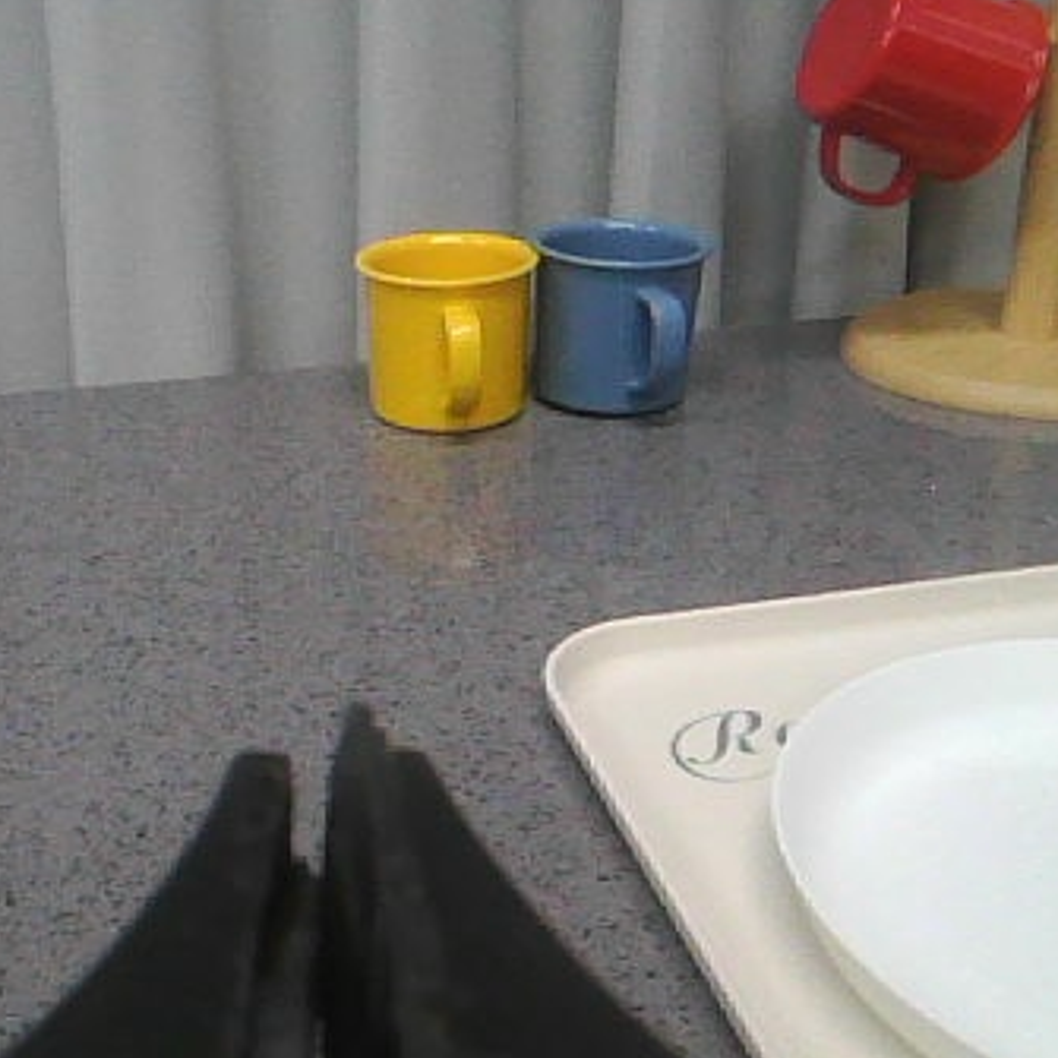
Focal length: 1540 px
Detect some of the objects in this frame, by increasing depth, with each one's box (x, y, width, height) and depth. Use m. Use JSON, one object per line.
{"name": "yellow mug", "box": [357, 231, 180, 202], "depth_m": 0.621}
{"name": "blue mug", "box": [534, 218, 180, 199], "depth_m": 0.635}

